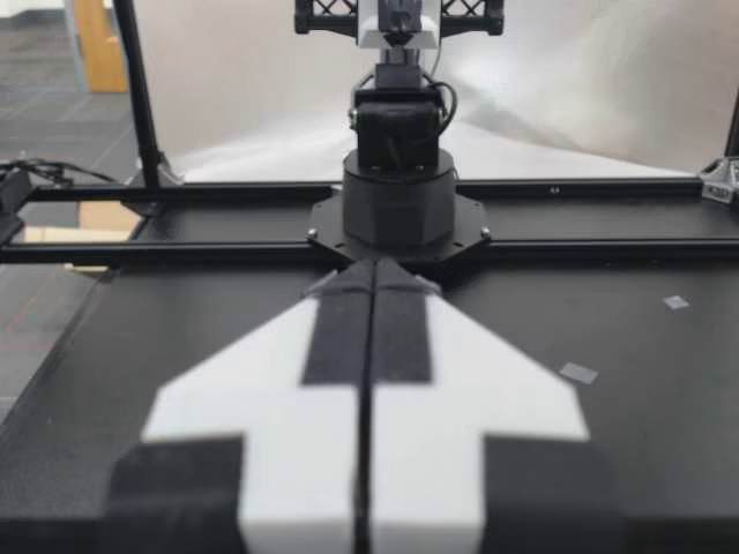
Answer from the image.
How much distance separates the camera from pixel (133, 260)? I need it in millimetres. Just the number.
857
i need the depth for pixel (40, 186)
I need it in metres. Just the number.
1.006
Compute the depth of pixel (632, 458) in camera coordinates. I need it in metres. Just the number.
0.549
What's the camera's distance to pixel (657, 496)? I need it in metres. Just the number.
0.515
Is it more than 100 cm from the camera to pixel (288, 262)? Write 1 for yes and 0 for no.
0
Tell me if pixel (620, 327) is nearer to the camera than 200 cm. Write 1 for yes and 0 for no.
1
